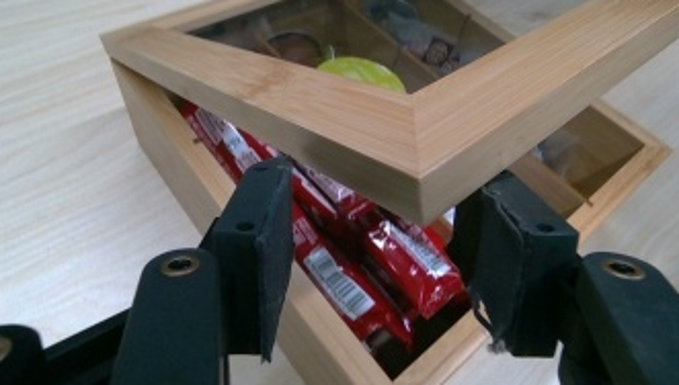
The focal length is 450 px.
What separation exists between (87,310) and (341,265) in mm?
142

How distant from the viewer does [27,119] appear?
0.983ft

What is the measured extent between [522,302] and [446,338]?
10.6 cm

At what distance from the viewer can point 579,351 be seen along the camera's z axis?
0.07 meters

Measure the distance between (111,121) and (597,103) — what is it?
31.9 cm

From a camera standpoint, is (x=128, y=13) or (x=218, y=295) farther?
(x=128, y=13)

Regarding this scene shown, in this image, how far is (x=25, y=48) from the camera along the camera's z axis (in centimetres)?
33.8

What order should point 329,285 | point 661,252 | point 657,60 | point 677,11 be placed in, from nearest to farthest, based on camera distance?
point 677,11
point 329,285
point 661,252
point 657,60

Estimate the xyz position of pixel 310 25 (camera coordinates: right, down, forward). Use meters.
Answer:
(-0.020, -0.114, 0.299)

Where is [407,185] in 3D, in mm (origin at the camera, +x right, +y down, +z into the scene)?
(12, -1, 79)

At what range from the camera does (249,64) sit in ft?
0.52

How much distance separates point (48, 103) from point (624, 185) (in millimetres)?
369

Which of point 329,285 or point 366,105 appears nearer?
point 366,105

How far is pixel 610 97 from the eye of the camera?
15.29 inches

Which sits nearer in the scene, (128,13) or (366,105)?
(366,105)

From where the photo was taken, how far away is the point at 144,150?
11.42 inches

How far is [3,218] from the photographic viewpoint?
0.26 meters

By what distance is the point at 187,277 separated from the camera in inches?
2.63

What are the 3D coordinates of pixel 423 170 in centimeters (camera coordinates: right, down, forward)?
(1.4, -0.4, 7.6)

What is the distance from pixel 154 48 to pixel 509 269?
0.602 feet

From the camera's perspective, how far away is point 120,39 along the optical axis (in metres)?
0.22

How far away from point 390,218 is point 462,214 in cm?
10.8

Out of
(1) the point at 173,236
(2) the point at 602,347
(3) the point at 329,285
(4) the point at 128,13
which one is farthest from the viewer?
(4) the point at 128,13
